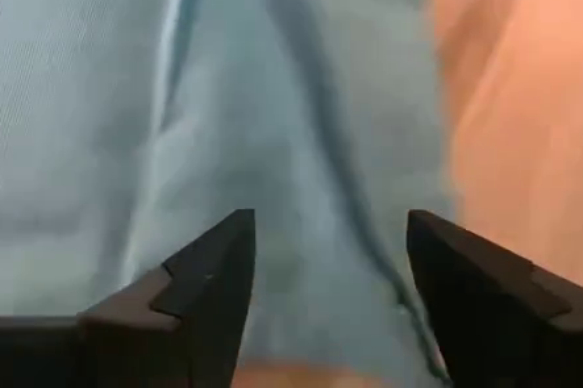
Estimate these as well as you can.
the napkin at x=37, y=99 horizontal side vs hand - Left.
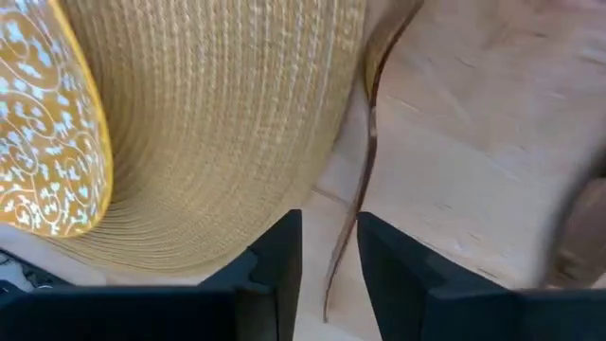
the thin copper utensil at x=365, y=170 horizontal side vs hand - Right.
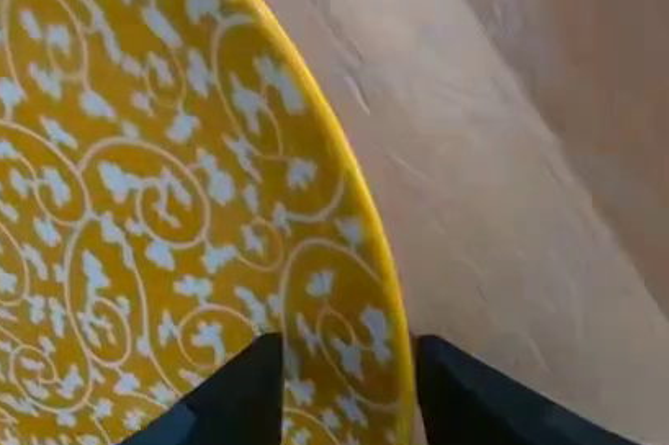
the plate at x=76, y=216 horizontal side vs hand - Left.
